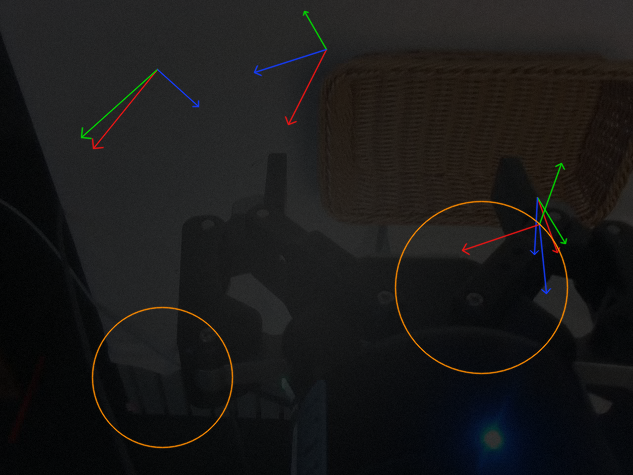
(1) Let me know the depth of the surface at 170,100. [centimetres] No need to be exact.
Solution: 61 centimetres
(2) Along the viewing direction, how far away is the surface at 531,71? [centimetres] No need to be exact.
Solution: 50 centimetres
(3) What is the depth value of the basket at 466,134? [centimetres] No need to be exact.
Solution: 61 centimetres
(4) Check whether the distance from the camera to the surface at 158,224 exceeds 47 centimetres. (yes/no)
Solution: yes
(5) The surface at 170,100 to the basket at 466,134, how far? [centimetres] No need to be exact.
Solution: 30 centimetres
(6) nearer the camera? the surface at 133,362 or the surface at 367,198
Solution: the surface at 367,198
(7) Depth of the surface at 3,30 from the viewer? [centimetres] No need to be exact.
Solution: 56 centimetres
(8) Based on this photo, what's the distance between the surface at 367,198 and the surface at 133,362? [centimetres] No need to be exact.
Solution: 52 centimetres
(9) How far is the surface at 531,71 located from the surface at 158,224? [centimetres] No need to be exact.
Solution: 45 centimetres
